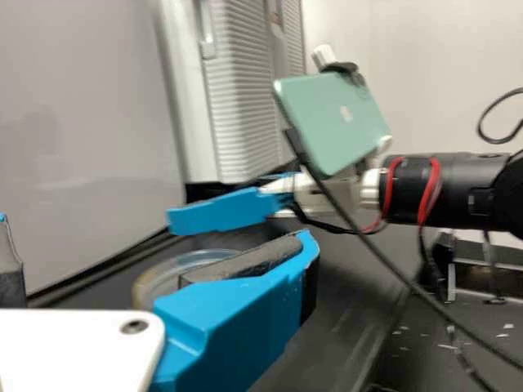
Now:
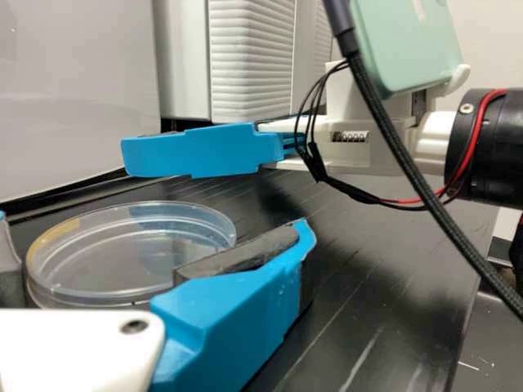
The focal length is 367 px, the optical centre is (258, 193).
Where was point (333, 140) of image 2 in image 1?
[310, 194]
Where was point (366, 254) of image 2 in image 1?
[343, 267]
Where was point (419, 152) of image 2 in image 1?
[363, 197]
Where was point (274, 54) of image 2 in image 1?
[263, 124]
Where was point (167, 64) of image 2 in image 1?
[183, 144]
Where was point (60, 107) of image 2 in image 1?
[116, 191]
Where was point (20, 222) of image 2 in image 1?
[107, 277]
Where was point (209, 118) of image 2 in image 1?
[219, 181]
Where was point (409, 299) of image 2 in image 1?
[369, 291]
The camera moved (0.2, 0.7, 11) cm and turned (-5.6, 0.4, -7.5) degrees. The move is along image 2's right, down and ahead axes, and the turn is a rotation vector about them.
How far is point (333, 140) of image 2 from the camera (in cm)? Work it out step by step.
Same point in image 1: (310, 194)
Lens distortion: small
With the camera's turn undone = (310, 194) rotated by (5.6, -0.4, 7.5) degrees = (309, 165)
Shift in y = 165 - 140 = 25 px
Pixels from centre = 165 - 193 = -28 px
Depth = (focal length * move down - pixels from centre * move ahead) / shift = (367 * 0.7 - (-28) * 11) / 25 = (256.9 - (-308)) / 25 = 564.9 / 25 = 22.6 cm
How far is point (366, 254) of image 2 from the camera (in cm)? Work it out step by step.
Same point in image 1: (343, 267)
Lens distortion: small
With the camera's turn undone = (343, 267) rotated by (5.6, -0.4, 7.5) degrees = (331, 240)
Shift in x = 331 - 366 = -35 px
Pixels from centre = 331 - 258 = 73 px
Depth = (focal length * move right - pixels from centre * move ahead) / shift = (367 * 0.2 - 73 * 11) / (-35) = (73.4 - 803) / (-35) = -729.6 / (-35) = 20.8 cm
